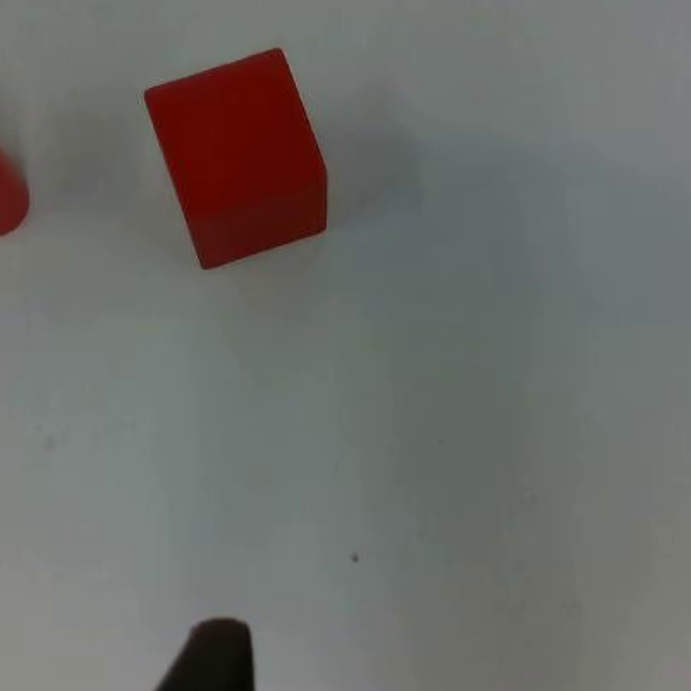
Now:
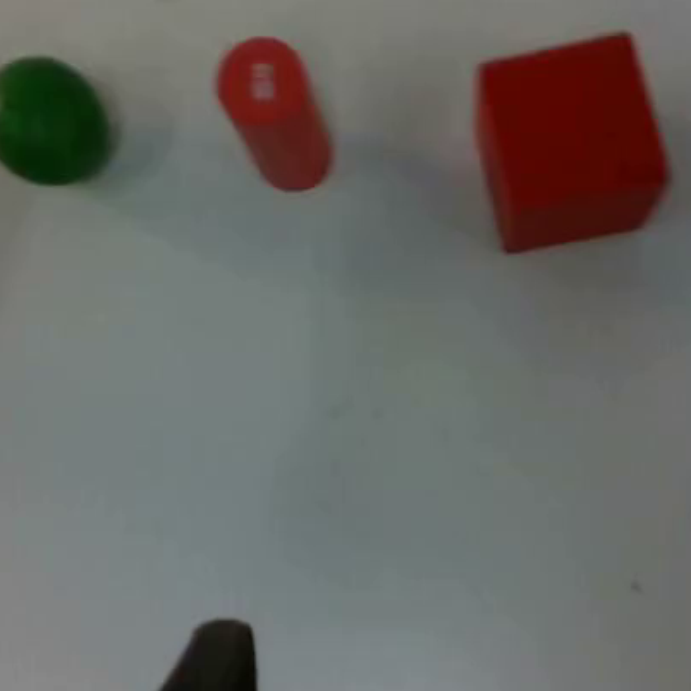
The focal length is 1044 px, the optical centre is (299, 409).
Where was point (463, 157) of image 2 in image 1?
[154, 186]
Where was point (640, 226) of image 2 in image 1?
[324, 227]
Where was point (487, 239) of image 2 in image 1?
[188, 260]
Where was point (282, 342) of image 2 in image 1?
[0, 384]
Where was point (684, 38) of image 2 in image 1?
[341, 58]
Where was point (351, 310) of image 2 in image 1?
[65, 343]
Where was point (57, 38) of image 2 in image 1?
out of view
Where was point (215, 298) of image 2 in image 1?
out of view
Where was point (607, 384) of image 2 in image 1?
[316, 377]
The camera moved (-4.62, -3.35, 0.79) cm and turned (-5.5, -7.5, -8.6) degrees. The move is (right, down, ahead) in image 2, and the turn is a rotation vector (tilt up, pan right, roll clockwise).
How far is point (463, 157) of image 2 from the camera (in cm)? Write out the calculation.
In image 1: (154, 186)
Lens distortion: small
Corrected for the turn = (154, 186) rotated by (5.5, 7.5, 8.6) degrees = (332, 72)
Disparity in x = 332 - 463 = -131 px
Pixels from centre = 332 - 299 = 33 px
Depth = (focal length · move right - pixels from centre · move ahead) / disparity = (1044 · (-4.62) - 33 · 0.79) / (-131) = (-4823.28 - 26.07) / (-131) = -4849.35 / (-131) = 37.0 cm
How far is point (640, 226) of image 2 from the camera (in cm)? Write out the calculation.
In image 1: (324, 227)
Lens distortion: small
Corrected for the turn = (324, 227) rotated by (5.5, 7.5, 8.6) degrees = (499, 135)
Disparity in x = 499 - 640 = -141 px
Pixels from centre = 499 - 299 = 200 px
Depth = (focal length · move right - pixels from centre · move ahead) / disparity = (1044 · (-4.62) - 200 · 0.79) / (-141) = (-4823.28 - 158) / (-141) = -4981.28 / (-141) = 35.3 cm
